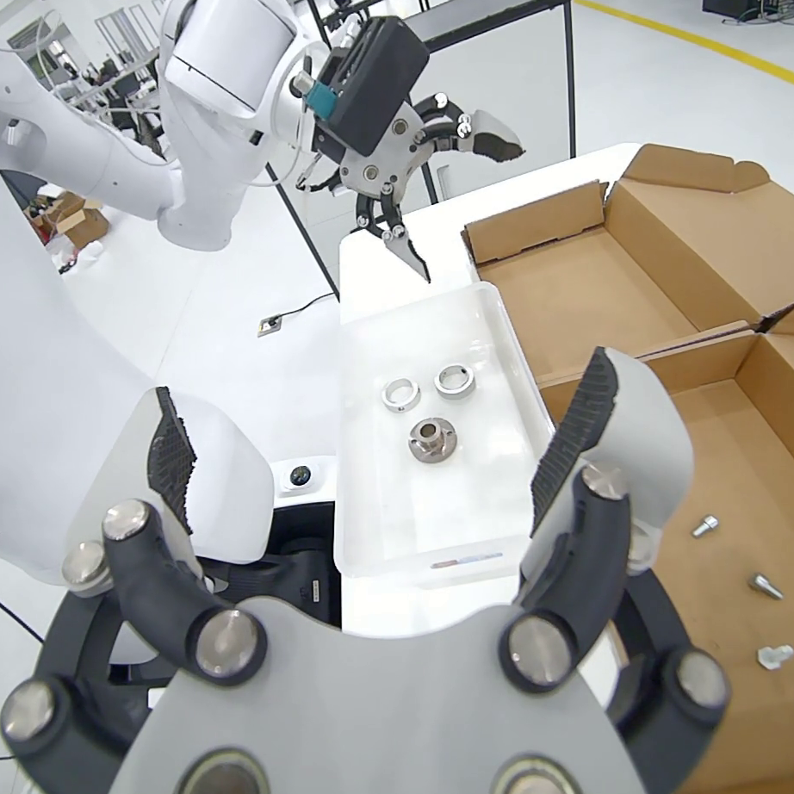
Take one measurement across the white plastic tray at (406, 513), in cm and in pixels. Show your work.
True size ≈ 31.4 cm
Edge pixels: (440, 583), (449, 292)
Size in the image = sqrt((449 - 440)^2 + (583 - 292)^2) = 291 px
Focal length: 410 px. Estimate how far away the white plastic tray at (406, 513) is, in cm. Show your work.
Distance = focal length * true size / size in the image = 410 * 31.4 / 291 = 44.2 cm
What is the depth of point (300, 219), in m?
1.079
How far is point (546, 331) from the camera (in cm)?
52.6
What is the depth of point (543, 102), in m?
0.935
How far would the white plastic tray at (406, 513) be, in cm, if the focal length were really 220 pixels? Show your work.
Distance = focal length * true size / size in the image = 220 * 31.4 / 291 = 23.7 cm
